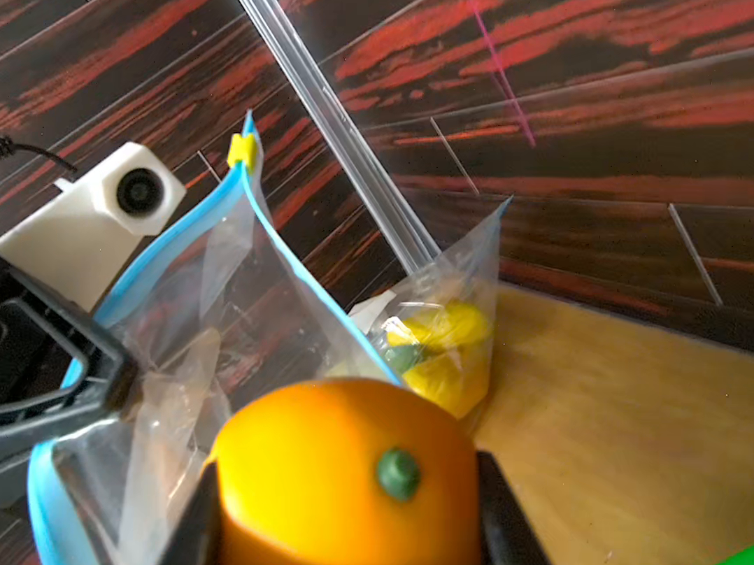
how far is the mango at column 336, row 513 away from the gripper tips ~24 mm.
